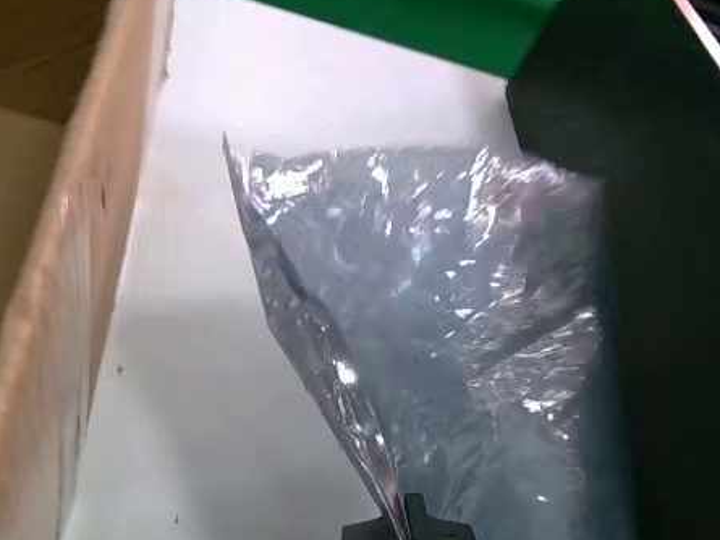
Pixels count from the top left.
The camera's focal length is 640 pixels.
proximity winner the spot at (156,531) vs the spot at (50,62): the spot at (156,531)
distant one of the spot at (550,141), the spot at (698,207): the spot at (550,141)
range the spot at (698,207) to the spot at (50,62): 31.0 centimetres
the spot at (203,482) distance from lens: 25.2 centimetres
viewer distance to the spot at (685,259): 29.6 centimetres
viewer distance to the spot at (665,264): 30.9 centimetres
